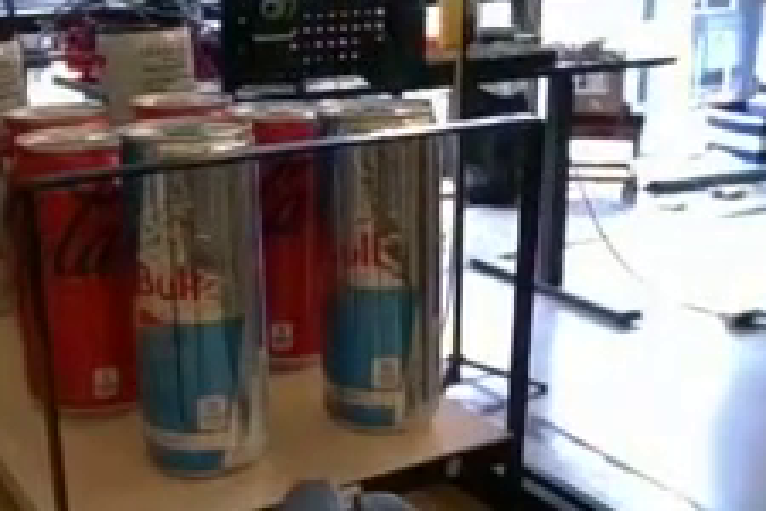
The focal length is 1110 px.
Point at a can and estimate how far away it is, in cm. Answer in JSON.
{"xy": [195, 206], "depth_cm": 41.0}
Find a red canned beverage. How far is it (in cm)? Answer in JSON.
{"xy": [90, 274], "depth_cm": 47.9}
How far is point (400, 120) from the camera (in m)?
0.443
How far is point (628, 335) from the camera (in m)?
3.195
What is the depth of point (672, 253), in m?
3.883
